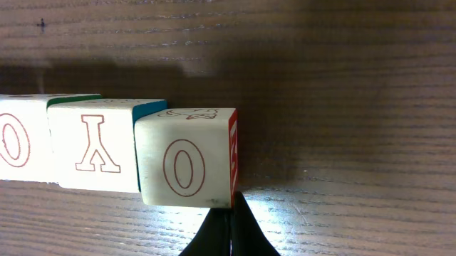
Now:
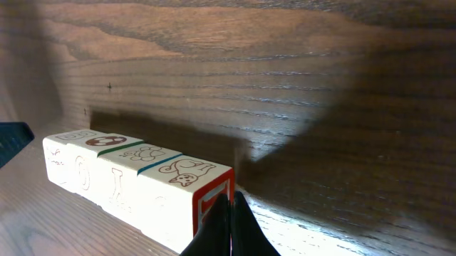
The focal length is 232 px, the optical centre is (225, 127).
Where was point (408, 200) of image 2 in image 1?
[414, 102]
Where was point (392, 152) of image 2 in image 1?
[402, 62]
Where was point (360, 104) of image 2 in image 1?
[377, 21]
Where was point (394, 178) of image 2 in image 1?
[403, 85]
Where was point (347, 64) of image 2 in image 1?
out of view
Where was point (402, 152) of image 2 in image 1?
[409, 61]
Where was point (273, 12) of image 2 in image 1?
out of view
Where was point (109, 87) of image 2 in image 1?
[41, 25]
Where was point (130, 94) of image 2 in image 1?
[84, 33]
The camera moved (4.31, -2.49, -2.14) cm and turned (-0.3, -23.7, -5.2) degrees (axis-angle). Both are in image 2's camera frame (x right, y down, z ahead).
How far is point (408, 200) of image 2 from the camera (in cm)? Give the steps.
In image 1: (414, 102)
Lens distortion: small
With the camera's turn undone = (414, 102) rotated by (0.3, 23.7, 5.2) degrees = (681, 119)
Disparity in x = 681 - 408 = 273 px
Pixels from centre = 681 - 225 = 456 px
Depth = (focal length * move right - pixels from centre * move ahead) / disparity = (232 * 4.31 - 456 * (-2.14)) / 273 = (999.92 - (-975.84)) / 273 = 1975.76 / 273 = 7.2 cm
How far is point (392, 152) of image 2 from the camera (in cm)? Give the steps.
In image 1: (402, 62)
Lens distortion: small
With the camera's turn undone = (402, 62) rotated by (0.3, 23.7, 5.2) degrees = (656, 51)
Disparity in x = 656 - 392 = 264 px
Pixels from centre = 656 - 225 = 431 px
Depth = (focal length * move right - pixels from centre * move ahead) / disparity = (232 * 4.31 - 431 * (-2.14)) / 264 = (999.92 - (-922.34)) / 264 = 1922.26 / 264 = 7.3 cm
